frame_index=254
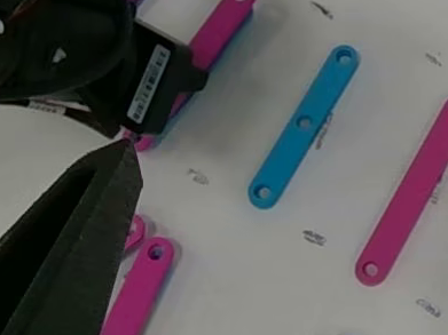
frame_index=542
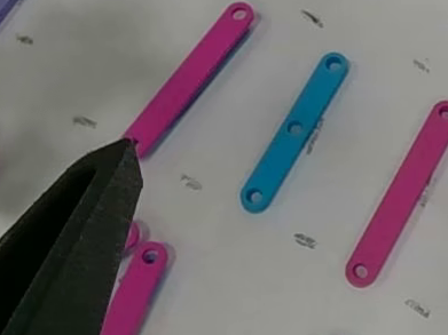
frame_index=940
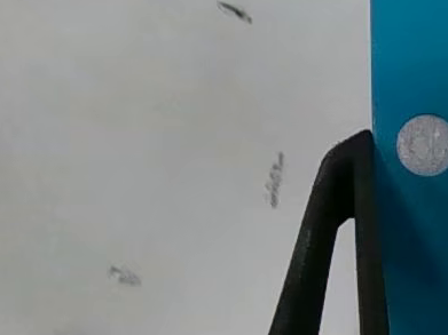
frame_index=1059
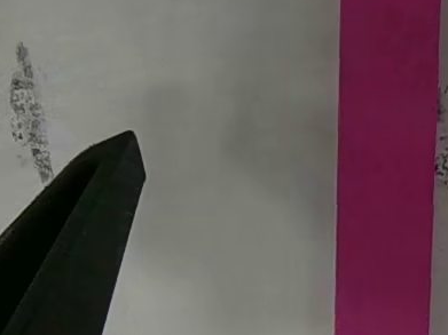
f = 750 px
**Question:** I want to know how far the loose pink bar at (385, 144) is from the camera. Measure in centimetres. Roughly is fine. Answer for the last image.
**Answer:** The range from the camera to the loose pink bar at (385, 144) is 13 cm.

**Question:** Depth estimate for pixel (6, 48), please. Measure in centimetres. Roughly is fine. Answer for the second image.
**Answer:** In camera coordinates, pixel (6, 48) has a depth of 55 cm.

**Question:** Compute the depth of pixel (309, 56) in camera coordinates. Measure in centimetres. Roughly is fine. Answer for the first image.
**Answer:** The distance from the camera to pixel (309, 56) is 48 cm.

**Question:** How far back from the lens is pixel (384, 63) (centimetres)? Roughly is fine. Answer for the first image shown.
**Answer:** Pixel (384, 63) has a depth from the camera of 46 cm.

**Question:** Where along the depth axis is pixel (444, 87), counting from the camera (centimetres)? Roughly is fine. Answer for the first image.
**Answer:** The estimated depth of pixel (444, 87) from the camera is 45 cm.

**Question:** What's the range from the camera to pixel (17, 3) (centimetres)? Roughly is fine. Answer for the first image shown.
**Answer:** The camera is separated from pixel (17, 3) by 34 cm.

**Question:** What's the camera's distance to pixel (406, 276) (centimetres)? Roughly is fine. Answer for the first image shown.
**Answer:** The distance between the camera and pixel (406, 276) comes out to 41 cm.

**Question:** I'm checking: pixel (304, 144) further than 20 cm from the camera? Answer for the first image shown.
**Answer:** yes

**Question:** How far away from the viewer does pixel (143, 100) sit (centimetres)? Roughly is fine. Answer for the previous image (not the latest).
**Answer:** Pixel (143, 100) sits 37 cm from the camera.

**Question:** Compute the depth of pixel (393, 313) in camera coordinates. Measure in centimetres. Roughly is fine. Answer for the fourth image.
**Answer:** The distance between the lens and pixel (393, 313) is 14 cm.

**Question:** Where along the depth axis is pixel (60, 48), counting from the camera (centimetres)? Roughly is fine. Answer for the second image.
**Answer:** Along the camera's viewing axis, pixel (60, 48) is 54 cm out.

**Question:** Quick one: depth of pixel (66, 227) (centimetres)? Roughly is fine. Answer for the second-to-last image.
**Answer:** The depth of pixel (66, 227) is 36 cm.

